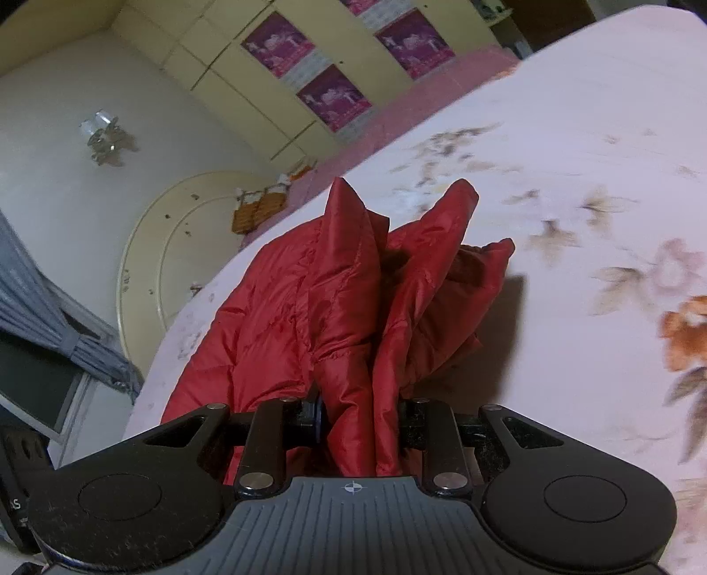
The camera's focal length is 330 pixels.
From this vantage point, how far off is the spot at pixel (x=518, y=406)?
19.8 cm
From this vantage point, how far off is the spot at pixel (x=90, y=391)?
102.3 cm
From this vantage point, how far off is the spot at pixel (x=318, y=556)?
4.1 cm
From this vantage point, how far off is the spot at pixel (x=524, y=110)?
37.9 cm
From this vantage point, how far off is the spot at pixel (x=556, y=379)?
18.7 cm
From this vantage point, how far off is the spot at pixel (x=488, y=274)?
17.0 cm
